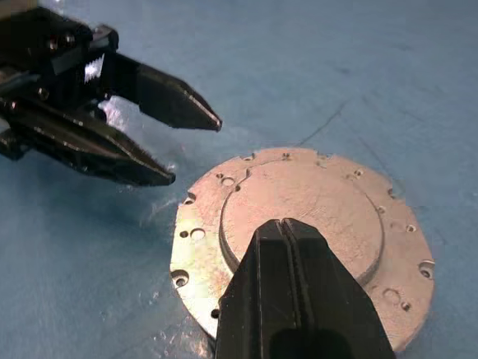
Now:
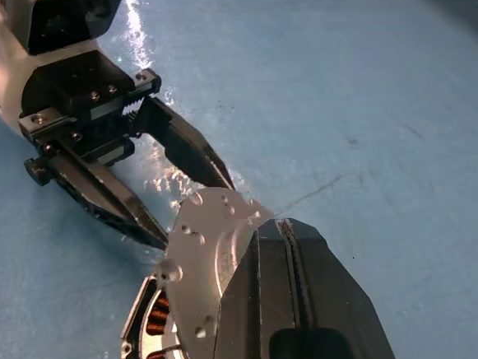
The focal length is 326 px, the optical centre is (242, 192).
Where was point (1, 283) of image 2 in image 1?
[24, 297]
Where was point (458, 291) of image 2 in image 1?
out of view
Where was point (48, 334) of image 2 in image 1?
[91, 333]
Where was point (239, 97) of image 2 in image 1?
[216, 63]
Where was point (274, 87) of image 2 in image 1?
[248, 46]
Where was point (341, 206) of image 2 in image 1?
[355, 129]
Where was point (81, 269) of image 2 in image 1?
[107, 259]
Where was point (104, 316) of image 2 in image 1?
[148, 297]
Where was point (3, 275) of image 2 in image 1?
[24, 288]
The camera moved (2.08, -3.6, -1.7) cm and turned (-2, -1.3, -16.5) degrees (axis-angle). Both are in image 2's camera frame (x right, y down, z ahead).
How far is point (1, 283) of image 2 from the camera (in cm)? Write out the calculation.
Match in image 1: (24, 297)
Lens distortion: small
Corrected for the turn = (24, 297) rotated by (2, 1.3, 16.5) degrees = (17, 220)
Shift in y = 220 - 283 = -63 px
Pixels from centre = 220 - 192 = 28 px
Depth = (focal length · move down - pixels from centre · move ahead) / shift = (326 · (-3.6) - 28 · (-1.7)) / (-63) = (-1173.6 - (-47.6)) / (-63) = -1126 / (-63) = 17.9 cm
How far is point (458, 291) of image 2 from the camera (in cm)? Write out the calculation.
Match in image 1: out of view, so can't triangulate
Estimated depth ≈ 20.2 cm
